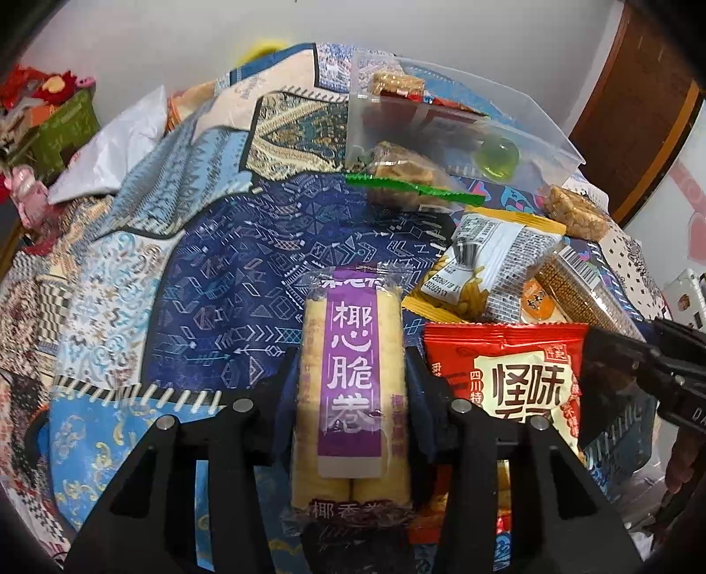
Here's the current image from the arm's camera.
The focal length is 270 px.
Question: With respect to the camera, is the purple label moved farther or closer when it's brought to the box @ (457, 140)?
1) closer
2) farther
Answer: 2

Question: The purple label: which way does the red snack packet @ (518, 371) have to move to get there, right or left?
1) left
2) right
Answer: 1

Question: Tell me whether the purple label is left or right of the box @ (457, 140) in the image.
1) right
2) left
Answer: 2

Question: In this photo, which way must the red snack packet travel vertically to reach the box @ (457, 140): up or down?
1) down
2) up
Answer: 2

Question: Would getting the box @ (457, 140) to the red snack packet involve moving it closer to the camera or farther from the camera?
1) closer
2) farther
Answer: 1

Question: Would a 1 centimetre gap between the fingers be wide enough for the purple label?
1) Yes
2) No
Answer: 2

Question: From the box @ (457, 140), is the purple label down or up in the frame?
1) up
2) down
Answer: 2

